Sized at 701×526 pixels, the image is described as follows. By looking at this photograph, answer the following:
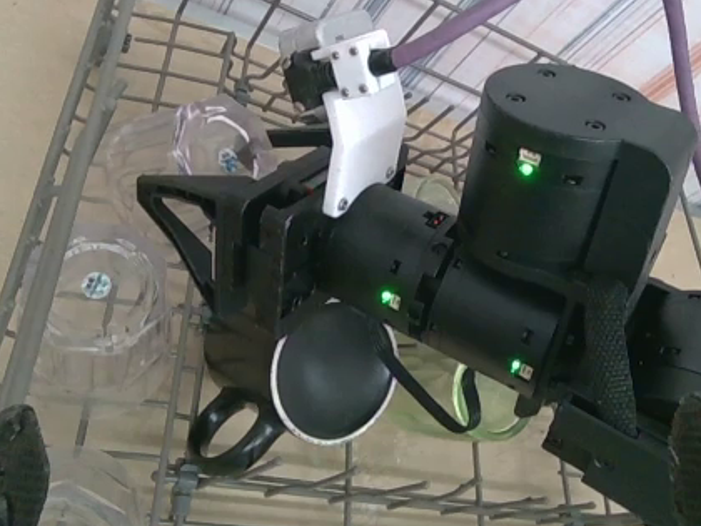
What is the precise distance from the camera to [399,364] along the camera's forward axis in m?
0.34

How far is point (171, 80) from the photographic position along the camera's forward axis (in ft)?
1.76

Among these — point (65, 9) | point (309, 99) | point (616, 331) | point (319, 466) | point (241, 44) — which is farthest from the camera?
point (241, 44)

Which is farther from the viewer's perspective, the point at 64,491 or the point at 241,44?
the point at 241,44

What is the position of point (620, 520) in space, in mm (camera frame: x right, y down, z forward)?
(221, 210, 550)

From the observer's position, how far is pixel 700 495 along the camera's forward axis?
0.296 ft

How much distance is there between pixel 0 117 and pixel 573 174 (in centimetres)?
40.6

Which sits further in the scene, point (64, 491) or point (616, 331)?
point (64, 491)

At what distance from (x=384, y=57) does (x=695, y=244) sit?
2.569 feet

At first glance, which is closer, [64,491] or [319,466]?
[64,491]

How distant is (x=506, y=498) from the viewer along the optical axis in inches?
21.13

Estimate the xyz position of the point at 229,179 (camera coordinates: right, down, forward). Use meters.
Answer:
(-0.051, -0.036, 0.275)

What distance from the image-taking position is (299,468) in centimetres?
45.8

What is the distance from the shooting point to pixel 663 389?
0.23 meters

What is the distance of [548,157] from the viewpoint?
0.21 metres

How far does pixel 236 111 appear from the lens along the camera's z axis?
339 mm

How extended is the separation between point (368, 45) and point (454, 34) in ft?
0.11

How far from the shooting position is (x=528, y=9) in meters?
0.63

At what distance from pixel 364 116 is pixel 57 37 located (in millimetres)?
358

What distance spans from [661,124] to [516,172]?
4.8cm

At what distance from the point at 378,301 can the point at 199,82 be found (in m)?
0.35

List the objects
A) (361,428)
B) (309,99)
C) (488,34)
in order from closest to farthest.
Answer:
(309,99) < (361,428) < (488,34)

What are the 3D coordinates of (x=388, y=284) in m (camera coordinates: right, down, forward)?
(0.015, 0.008, 0.269)
